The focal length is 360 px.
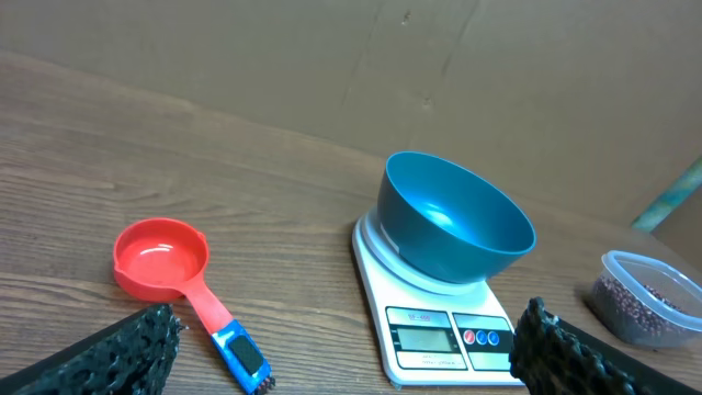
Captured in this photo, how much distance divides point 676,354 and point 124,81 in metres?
0.87

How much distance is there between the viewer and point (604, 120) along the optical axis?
0.71 metres

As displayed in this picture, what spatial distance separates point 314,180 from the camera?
1.628 ft

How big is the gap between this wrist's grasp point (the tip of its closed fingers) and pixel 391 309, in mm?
232

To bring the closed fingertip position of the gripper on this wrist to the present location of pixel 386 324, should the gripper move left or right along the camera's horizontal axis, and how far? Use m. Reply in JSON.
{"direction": "right", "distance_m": 0.030}

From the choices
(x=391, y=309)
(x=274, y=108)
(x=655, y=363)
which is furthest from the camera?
(x=274, y=108)

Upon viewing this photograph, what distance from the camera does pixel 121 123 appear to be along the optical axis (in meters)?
0.44

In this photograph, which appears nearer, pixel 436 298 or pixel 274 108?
pixel 436 298

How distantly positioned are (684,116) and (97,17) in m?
1.09

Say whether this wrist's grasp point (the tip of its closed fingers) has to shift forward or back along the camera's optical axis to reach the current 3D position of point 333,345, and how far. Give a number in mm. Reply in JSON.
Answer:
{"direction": "forward", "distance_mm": 194}

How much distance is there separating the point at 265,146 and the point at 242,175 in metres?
0.10

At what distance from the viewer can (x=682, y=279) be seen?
1.664 feet

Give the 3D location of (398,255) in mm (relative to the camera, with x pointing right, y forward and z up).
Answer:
(46, 353, -56)

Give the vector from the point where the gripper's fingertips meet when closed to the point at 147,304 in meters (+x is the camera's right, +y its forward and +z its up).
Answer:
(-0.148, 0.162, -0.044)

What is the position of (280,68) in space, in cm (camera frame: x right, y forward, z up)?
(-11.3, 55.6, 20.3)

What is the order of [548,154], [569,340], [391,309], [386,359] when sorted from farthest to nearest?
1. [548,154]
2. [391,309]
3. [386,359]
4. [569,340]

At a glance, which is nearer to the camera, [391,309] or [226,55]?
[391,309]

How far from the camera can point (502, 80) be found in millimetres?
633

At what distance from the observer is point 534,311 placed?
0.09 metres

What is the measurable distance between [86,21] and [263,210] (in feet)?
1.23

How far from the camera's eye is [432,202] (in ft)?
1.47

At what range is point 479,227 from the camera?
429 millimetres

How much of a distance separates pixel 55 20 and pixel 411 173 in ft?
1.70

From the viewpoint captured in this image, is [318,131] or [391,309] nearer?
[391,309]

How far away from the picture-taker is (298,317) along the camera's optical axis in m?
0.30

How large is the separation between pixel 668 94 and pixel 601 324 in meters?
0.54

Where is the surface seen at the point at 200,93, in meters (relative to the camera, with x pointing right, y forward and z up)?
(-0.239, 0.556, 0.164)
